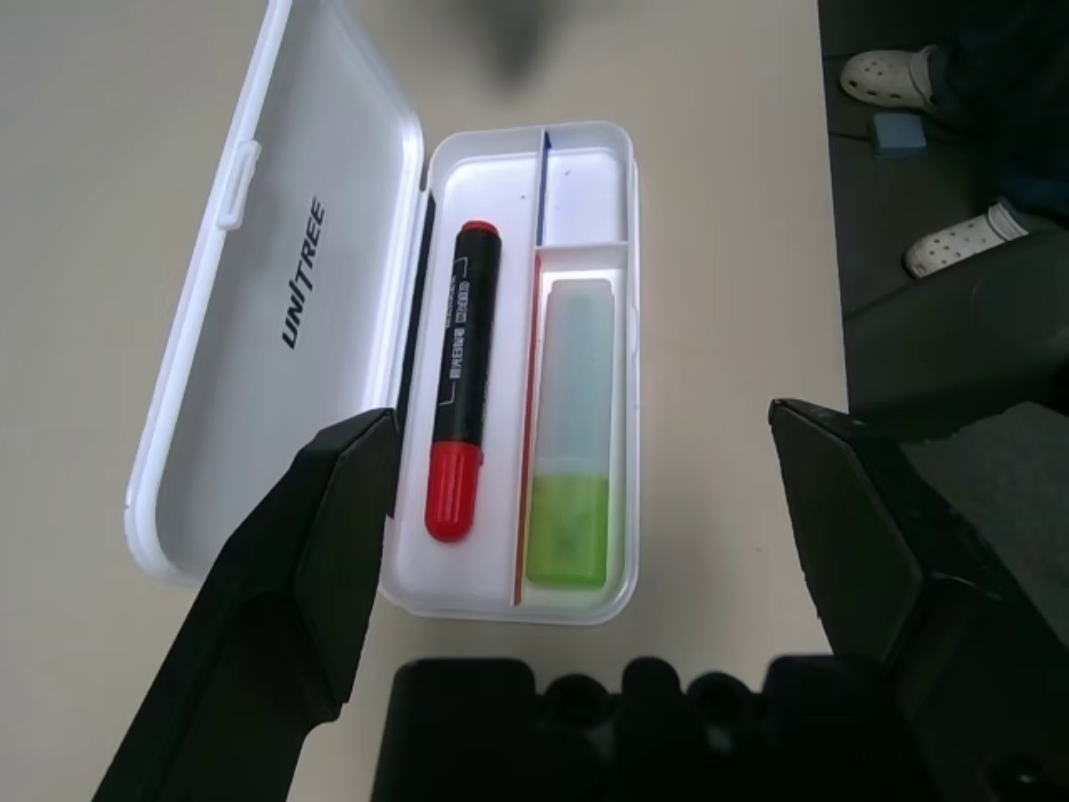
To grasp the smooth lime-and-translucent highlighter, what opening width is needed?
2.6 centimeters
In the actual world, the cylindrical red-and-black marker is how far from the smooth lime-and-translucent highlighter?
4.7 centimeters
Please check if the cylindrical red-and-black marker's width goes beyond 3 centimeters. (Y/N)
N
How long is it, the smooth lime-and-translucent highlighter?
11.6 centimeters
